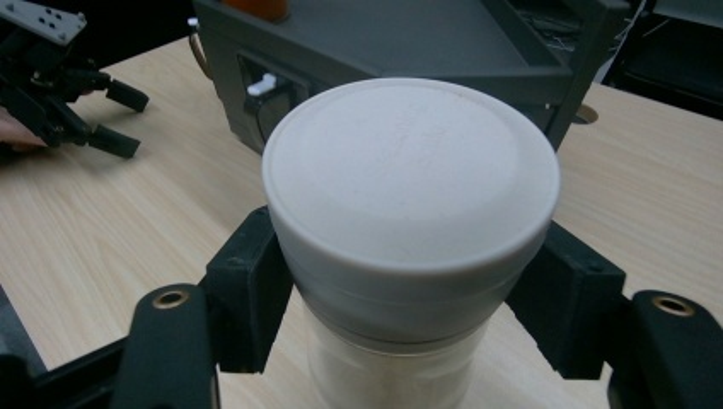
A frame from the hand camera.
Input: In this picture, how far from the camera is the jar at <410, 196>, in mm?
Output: 65 mm
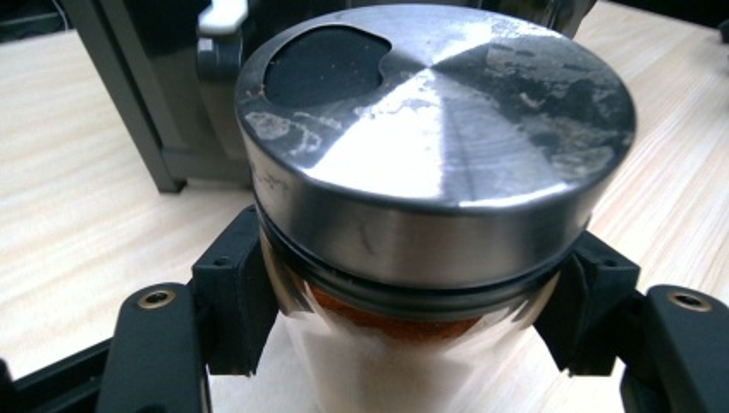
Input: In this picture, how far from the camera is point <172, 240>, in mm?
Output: 196 mm
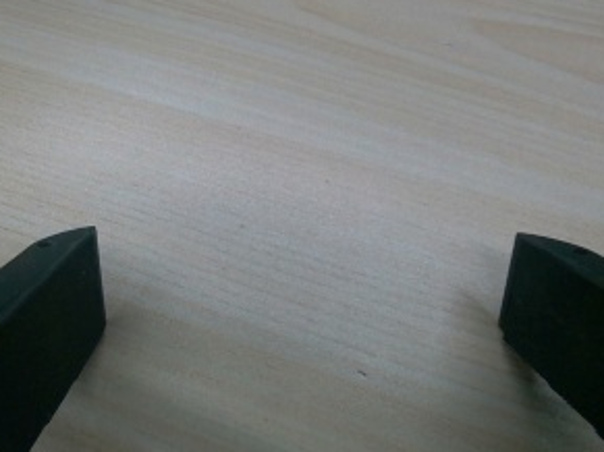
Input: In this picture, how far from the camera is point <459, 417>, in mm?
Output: 127 mm
